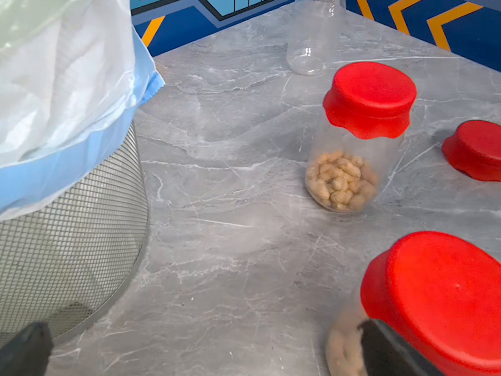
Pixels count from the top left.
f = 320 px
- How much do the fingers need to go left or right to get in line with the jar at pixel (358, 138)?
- Seen from the wrist camera, the jar at pixel (358, 138) is offset from the fingertips by 128 mm to the right.
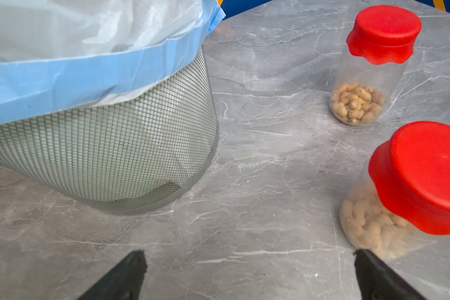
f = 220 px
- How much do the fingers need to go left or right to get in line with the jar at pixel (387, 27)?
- Seen from the wrist camera, the jar at pixel (387, 27) is offset from the fingertips by 143 mm to the right.
